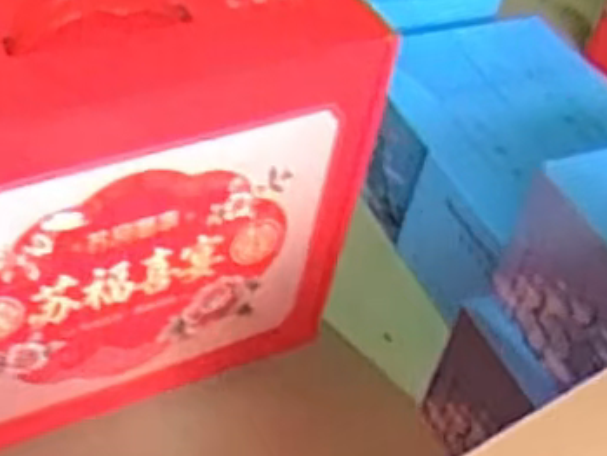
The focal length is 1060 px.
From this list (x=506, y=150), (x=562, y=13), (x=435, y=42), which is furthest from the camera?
(x=562, y=13)

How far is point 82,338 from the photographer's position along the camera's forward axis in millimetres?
649

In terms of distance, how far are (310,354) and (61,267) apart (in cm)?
25.2

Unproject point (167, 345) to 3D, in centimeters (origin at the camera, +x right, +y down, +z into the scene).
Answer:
(-9.1, 7.9, 70.2)

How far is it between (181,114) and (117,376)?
0.699 feet

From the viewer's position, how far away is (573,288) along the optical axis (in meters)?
0.632

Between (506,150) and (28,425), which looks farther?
(506,150)

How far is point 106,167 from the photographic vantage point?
567mm

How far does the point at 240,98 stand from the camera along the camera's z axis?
58.7 cm

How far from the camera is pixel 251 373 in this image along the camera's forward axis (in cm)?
76.8

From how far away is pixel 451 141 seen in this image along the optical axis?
834mm

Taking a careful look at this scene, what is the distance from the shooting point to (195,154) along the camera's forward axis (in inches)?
23.45

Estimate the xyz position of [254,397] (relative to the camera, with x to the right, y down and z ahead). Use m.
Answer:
(-0.035, 0.123, 0.762)

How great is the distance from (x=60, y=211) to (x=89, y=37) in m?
0.095

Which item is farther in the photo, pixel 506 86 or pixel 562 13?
pixel 562 13

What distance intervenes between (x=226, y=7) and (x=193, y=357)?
0.246 m

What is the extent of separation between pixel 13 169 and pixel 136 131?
0.069 metres

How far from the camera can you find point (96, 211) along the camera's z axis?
1.921 feet

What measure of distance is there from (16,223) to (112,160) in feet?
0.203

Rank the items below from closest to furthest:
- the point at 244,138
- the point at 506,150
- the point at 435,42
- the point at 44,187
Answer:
the point at 44,187 → the point at 244,138 → the point at 506,150 → the point at 435,42

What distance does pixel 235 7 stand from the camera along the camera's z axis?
0.615 meters

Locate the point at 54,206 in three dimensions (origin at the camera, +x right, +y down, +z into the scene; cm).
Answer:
(-13.5, -1.2, 56.4)

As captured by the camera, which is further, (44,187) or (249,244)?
(249,244)
